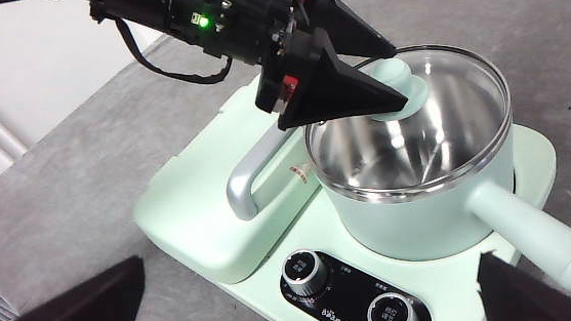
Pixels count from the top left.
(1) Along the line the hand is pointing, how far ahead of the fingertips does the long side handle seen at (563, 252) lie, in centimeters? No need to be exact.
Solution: 12cm.
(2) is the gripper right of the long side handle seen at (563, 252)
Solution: Nope.
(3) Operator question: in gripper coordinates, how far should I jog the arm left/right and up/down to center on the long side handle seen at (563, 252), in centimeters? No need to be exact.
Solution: 14cm right, then 7cm down.
